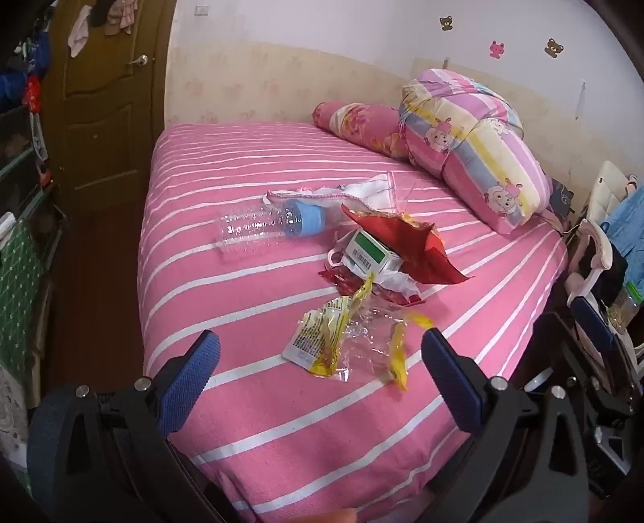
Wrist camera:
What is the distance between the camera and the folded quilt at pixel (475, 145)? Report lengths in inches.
roughly 23 inches
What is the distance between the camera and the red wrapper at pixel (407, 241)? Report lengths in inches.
roughly 12 inches
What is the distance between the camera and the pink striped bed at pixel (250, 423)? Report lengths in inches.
roughly 7 inches
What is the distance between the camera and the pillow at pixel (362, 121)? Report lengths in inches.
roughly 37 inches
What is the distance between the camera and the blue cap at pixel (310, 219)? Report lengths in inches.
roughly 14 inches
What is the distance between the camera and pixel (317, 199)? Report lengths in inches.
roughly 14 inches
